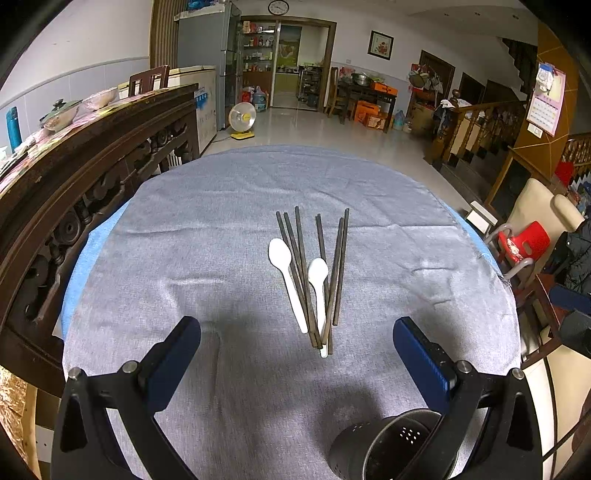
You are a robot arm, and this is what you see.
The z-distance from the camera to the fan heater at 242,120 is 216.9 centimeters.
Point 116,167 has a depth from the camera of 33.1 centimeters.
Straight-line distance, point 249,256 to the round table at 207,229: 9.1 centimeters.
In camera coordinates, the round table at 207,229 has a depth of 34.3 centimeters.
